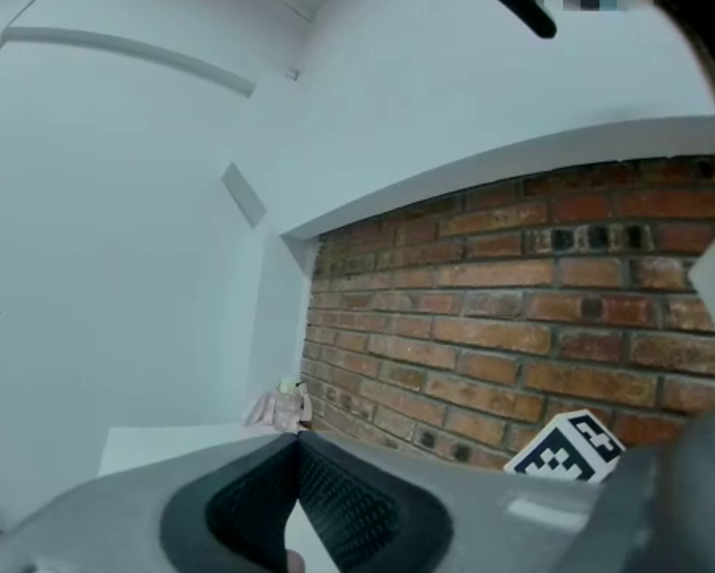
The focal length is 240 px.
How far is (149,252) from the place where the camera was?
0.59 meters

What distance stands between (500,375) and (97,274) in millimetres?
1077

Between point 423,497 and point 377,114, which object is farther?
point 377,114

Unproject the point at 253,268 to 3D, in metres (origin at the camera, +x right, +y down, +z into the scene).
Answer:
(-0.359, -0.071, 0.786)

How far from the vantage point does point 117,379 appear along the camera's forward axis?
47.0 centimetres

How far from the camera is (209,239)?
749 millimetres

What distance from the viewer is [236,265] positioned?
0.81 m

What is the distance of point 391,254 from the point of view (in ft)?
2.16

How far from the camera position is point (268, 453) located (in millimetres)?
73

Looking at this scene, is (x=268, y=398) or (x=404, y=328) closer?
(x=404, y=328)

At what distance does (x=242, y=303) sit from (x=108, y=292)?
459mm

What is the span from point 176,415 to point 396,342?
2.487 feet

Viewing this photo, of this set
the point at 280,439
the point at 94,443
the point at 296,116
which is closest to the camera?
the point at 280,439

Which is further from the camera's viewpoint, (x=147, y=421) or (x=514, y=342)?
(x=147, y=421)

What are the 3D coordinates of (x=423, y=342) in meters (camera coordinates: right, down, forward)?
(0.151, 0.124, 0.538)

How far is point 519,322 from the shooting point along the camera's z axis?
1.357 ft

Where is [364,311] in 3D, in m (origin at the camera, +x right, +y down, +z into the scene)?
(0.021, 0.068, 0.676)

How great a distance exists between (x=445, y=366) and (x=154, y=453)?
0.69 metres

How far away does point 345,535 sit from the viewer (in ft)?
0.20

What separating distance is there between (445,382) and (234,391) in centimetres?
68.5

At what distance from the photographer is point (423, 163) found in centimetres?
44.9

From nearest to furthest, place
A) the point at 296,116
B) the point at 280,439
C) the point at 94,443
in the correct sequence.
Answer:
the point at 280,439 < the point at 94,443 < the point at 296,116

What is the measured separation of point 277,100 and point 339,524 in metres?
1.21
